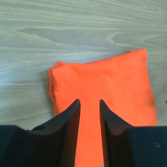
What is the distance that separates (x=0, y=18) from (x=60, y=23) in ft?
0.304

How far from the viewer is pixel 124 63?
0.914ft

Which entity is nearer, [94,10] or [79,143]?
[79,143]

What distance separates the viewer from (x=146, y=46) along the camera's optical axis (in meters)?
0.359

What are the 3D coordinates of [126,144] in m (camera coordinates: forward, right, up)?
(0.036, 0.012, -0.017)

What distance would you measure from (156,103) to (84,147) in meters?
0.253

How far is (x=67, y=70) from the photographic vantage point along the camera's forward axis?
231 mm

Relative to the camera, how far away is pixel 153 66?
14.57 inches

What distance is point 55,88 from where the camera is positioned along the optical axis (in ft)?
0.726

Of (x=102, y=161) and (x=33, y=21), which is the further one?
(x=102, y=161)

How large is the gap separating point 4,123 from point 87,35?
216 millimetres

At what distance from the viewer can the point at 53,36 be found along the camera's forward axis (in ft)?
0.827

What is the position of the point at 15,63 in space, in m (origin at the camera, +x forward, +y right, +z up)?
(0.225, -0.108, 0.031)

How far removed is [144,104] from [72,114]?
26.1 cm

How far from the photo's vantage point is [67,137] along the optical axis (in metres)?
0.082

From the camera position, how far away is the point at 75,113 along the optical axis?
0.109 m
